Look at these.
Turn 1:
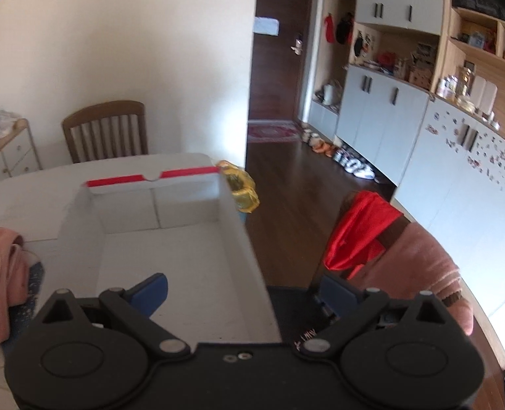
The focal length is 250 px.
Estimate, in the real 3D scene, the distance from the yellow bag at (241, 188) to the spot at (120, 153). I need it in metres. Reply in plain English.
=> Straight-line distance, the yellow bag at (241, 188) to the spot at (120, 153): 0.70 m.
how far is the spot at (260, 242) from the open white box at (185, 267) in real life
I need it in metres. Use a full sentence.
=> The straight-line distance between the open white box at (185, 267) and the spot at (260, 242) is 1.11 m.
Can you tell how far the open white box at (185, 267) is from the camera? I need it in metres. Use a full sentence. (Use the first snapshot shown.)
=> The open white box at (185, 267) is at a depth of 0.33 m.
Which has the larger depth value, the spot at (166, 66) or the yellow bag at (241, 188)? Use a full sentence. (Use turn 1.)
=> Of the spot at (166, 66) and the yellow bag at (241, 188), the one with the larger depth is the yellow bag at (241, 188).
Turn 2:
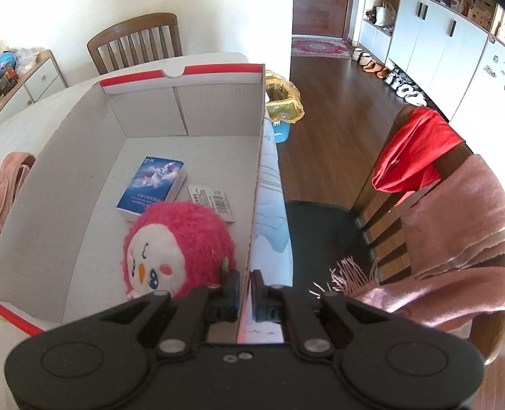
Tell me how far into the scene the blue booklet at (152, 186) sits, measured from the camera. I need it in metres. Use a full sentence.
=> The blue booklet at (152, 186) lies at roughly 0.25 m from the camera.
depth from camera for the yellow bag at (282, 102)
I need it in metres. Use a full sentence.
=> Seen from the camera, the yellow bag at (282, 102) lies at a depth of 1.13 m.
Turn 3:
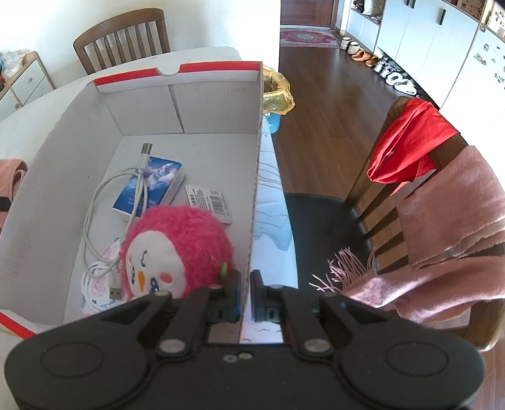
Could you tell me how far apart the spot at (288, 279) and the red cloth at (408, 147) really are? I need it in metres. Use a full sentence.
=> From the spot at (288, 279) to the red cloth at (408, 147) it is 0.34 m.
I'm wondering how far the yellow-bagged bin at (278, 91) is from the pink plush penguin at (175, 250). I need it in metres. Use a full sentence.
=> Measured point to point, the pink plush penguin at (175, 250) and the yellow-bagged bin at (278, 91) are 1.16 m apart.
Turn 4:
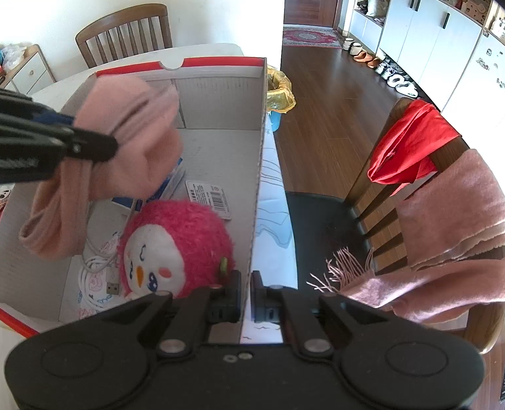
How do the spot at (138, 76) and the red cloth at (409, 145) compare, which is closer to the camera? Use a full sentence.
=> Of the red cloth at (409, 145) and the spot at (138, 76), the one nearer the lens is the spot at (138, 76).
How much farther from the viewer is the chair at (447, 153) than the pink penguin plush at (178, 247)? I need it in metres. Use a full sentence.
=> Along the depth axis, the chair at (447, 153) lies beyond the pink penguin plush at (178, 247) by 0.16 m.
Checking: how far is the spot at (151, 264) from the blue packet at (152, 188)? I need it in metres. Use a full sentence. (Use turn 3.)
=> In the real scene, the spot at (151, 264) and the blue packet at (152, 188) are separated by 0.11 m, point to point.
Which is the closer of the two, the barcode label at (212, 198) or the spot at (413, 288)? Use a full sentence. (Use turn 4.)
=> Out of the barcode label at (212, 198) and the spot at (413, 288), closest to the camera is the barcode label at (212, 198).
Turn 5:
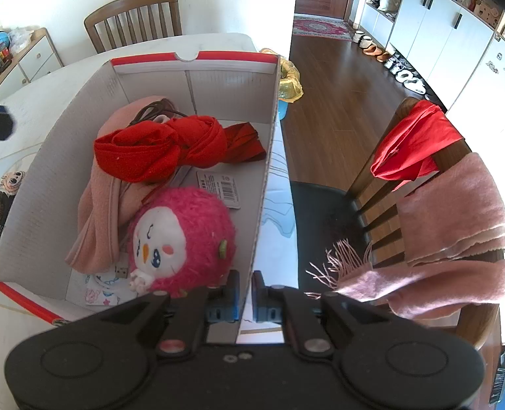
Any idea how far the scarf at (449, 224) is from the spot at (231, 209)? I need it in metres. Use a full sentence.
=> The real-world distance between the scarf at (449, 224) and the spot at (231, 209) is approximately 0.35 m.
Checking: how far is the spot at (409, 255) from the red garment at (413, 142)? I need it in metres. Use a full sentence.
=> The Euclidean distance from the spot at (409, 255) to the red garment at (413, 142) measures 0.21 m.
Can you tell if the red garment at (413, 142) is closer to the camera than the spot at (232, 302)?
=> No
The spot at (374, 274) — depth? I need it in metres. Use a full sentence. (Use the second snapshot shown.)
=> The camera sees the spot at (374, 274) at a depth of 0.53 m.
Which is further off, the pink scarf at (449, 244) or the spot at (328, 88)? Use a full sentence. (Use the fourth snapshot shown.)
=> Out of the pink scarf at (449, 244) and the spot at (328, 88), the one further from the camera is the spot at (328, 88).
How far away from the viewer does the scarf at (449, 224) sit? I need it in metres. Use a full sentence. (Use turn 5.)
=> The range from the camera to the scarf at (449, 224) is 0.31 m.
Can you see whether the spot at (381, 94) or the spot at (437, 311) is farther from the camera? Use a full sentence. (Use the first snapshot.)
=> Between the spot at (381, 94) and the spot at (437, 311), the greater distance from the camera belongs to the spot at (381, 94).
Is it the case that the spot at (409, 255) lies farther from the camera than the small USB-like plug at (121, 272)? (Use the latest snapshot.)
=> Yes
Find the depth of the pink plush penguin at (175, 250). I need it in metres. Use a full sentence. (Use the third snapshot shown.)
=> By my estimate, the pink plush penguin at (175, 250) is 0.15 m from the camera.
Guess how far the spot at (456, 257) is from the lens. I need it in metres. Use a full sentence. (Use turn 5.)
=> Looking through the camera, the spot at (456, 257) is about 0.30 m away.
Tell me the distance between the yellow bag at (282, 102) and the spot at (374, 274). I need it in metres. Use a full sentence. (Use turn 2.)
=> The spot at (374, 274) lies at a distance from the yellow bag at (282, 102) of about 0.91 m.
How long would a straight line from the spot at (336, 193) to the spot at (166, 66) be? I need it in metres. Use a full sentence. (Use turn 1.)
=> distance from the spot at (336, 193) to the spot at (166, 66) is roughly 1.54 m
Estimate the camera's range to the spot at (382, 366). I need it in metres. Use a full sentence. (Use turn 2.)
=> The camera is separated from the spot at (382, 366) by 0.04 m.
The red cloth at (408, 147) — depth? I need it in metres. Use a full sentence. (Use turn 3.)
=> The red cloth at (408, 147) appears at a camera distance of 0.37 m.
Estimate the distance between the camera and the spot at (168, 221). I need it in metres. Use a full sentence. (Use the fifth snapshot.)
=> The z-distance from the camera to the spot at (168, 221) is 0.16 m.
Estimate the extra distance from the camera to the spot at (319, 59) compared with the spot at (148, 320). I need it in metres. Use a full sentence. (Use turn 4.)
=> The spot at (319, 59) is farther from the camera than the spot at (148, 320) by 1.84 m.
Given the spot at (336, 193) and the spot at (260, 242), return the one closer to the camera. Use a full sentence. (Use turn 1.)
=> Looking at the spot at (336, 193) and the spot at (260, 242), the camera sits closer to the spot at (260, 242).
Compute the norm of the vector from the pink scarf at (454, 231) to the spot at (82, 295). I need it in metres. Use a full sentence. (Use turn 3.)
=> The vector from the pink scarf at (454, 231) to the spot at (82, 295) has a length of 0.52 m.
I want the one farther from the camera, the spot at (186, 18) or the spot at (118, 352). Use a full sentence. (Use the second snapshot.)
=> Comparing the spot at (186, 18) with the spot at (118, 352), the object at greater depth is the spot at (186, 18).
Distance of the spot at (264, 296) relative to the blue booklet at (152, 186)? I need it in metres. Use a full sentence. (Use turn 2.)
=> The actual distance between the blue booklet at (152, 186) and the spot at (264, 296) is close to 0.20 m.
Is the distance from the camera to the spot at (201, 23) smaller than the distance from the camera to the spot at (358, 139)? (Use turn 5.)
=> Yes
